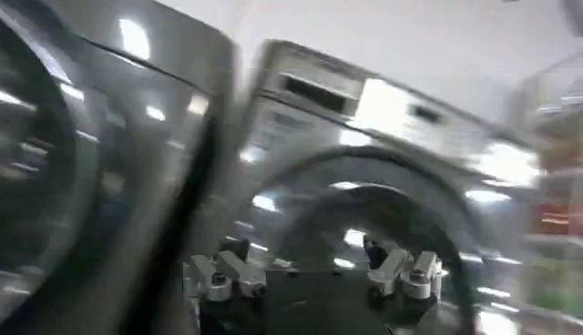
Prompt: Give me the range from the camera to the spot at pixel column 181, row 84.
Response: From the lens, the spot at pixel column 181, row 84 is about 24.2 inches away.

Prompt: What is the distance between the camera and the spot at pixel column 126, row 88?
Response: From the lens, the spot at pixel column 126, row 88 is about 22.6 inches away.

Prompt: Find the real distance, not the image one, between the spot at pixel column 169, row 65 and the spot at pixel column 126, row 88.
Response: Between the spot at pixel column 169, row 65 and the spot at pixel column 126, row 88, the distance is 3.9 inches.

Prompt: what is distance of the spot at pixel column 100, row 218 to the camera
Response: The estimated depth of the spot at pixel column 100, row 218 from the camera is 20.2 inches.

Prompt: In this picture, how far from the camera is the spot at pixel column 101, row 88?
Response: Looking through the camera, the spot at pixel column 101, row 88 is about 22.9 inches away.

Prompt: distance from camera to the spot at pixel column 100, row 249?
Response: The distance between the lens and the spot at pixel column 100, row 249 is 20.1 inches.

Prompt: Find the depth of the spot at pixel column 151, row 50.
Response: The range from the camera to the spot at pixel column 151, row 50 is 24.2 inches.

